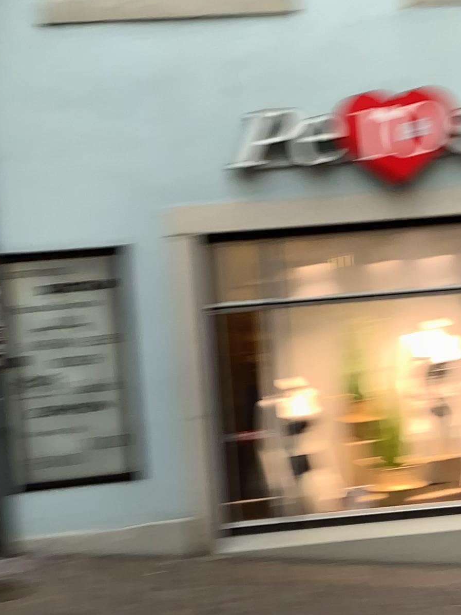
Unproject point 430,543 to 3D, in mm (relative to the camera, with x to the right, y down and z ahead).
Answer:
(1173, 1385, 4784)

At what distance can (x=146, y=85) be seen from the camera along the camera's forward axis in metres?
4.64

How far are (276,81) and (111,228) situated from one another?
1249 mm

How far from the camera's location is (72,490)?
15.2 feet

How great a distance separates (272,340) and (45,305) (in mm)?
1342

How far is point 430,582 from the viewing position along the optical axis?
4.33m

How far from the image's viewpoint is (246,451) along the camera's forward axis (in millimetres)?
4744

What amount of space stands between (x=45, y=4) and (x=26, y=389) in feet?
7.06

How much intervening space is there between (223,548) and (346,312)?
1.55 m

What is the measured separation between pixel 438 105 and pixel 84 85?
6.53 ft

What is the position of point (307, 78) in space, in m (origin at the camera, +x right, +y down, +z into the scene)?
(0.44, -1.30, 4.68)

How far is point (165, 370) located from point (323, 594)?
58.5 inches

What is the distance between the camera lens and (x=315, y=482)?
4898 millimetres

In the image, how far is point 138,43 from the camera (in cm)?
464

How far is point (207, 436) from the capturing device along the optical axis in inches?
185

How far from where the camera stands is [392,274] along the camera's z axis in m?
4.86

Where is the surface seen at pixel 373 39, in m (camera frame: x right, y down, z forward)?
(0.81, -1.52, 4.68)

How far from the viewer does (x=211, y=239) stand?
472 centimetres
